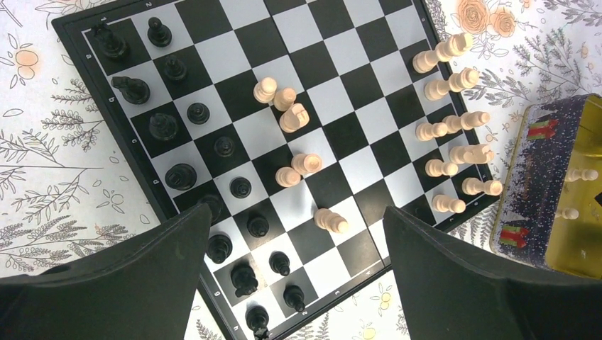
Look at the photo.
Prompt: Can you tell how far the point at x=139, y=169 is from the camera, in cm? Roughly is fine. Leave out the unit.
Response: 21

Prompt: Please tell me the depth of the point at x=520, y=246 as seen from the camera. (Unit: cm) Roughly is fine. Leave out the unit.
Response: 29

Prompt: depth check: the point at x=133, y=52 vs the point at x=376, y=113, which is farther
Response: point at x=376, y=113

Prompt: the depth at the point at x=461, y=262, in cm? Roughly is fine. Leave out the unit.
Response: 8

Prompt: Estimate depth: the point at x=422, y=161. (Unit: cm) Roughly is fine. Leave out the unit.
Response: 28

Prompt: What's the distance from my viewpoint to the point at x=544, y=253, in cm? Roughly is fine. Leave out the unit.
Response: 27

Prompt: how far apart the point at x=544, y=253 and the point at x=461, y=262
(Unit: cm) Roughly is fine. Leave out the unit.
Response: 26

